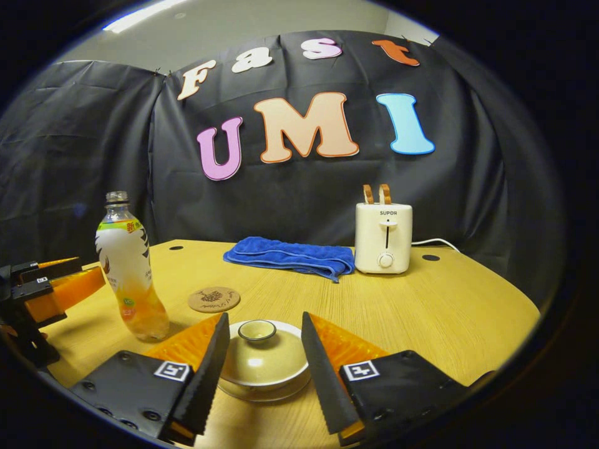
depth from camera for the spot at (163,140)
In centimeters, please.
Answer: I'd estimate 87.8 centimeters.
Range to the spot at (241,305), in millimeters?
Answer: Maybe 304 millimeters.
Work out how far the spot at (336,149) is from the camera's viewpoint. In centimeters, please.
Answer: Looks like 70.0 centimeters.
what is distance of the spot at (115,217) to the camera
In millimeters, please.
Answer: It's about 139 millimeters away.
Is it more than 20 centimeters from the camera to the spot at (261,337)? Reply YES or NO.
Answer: NO
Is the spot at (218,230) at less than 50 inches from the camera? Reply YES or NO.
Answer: YES
